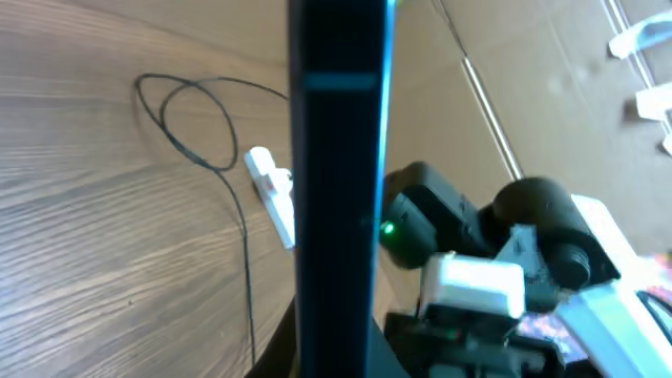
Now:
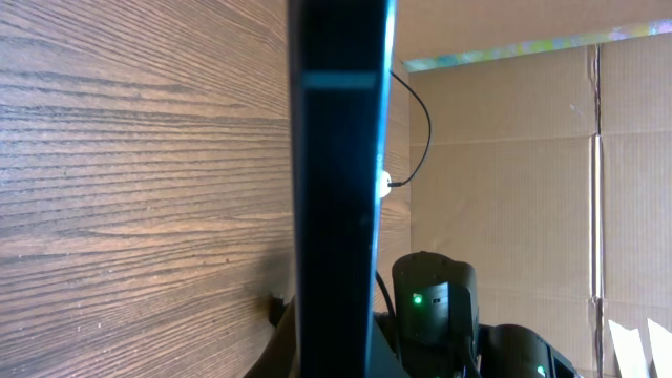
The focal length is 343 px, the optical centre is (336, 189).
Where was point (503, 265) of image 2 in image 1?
hidden
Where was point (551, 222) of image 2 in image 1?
[463, 147]
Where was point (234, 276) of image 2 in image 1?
[143, 312]
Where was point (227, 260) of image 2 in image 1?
[130, 302]
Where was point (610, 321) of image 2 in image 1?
hidden
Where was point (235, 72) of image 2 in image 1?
[74, 147]
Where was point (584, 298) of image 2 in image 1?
hidden
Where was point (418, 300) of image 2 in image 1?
moved
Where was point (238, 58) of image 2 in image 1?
[73, 134]
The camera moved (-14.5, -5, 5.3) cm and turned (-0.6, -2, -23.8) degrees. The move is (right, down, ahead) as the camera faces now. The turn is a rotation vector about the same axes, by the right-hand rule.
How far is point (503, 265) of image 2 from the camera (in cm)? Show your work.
Match in image 1: hidden, so can't triangulate
Estimated depth ≈ 87.3 cm
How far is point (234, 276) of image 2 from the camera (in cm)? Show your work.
Match in image 1: (143, 312)
Lens distortion: small
With the camera's turn undone = (143, 312) rotated by (0.6, 2, 23.8) degrees = (127, 222)
Parallax in x = 127 - 234 = -107 px
Pixels from centre = 127 - 336 = -209 px
Depth = (focal length * move right - pixels from centre * move ahead) / parallax = (343 * (-14.5) - (-209) * 5.3) / (-107) = (-4973.5 - (-1107.7)) / (-107) = -3865.8 / (-107) = 36.1 cm
